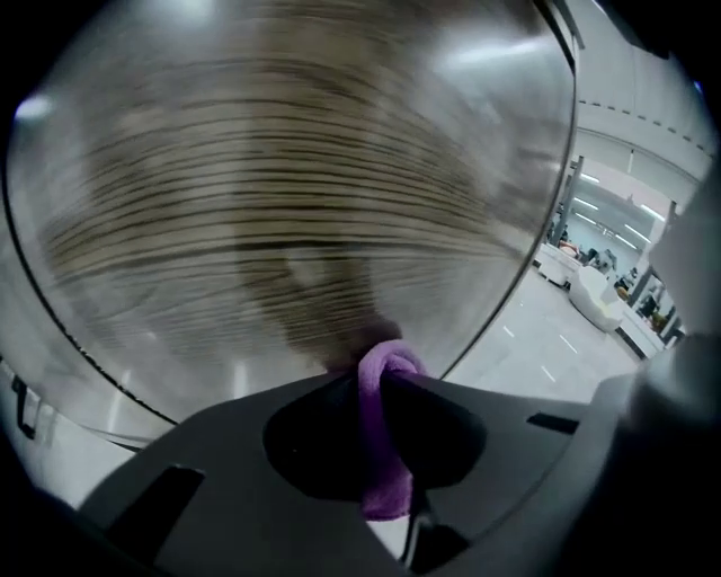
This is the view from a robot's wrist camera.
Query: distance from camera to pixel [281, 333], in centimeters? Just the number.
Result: 7.1
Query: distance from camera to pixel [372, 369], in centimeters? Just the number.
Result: 9.6
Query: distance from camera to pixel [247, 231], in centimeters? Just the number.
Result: 4.9
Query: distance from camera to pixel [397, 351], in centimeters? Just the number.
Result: 11.1
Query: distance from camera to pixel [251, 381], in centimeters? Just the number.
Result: 8.4
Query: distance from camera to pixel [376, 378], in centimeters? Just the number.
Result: 9.4
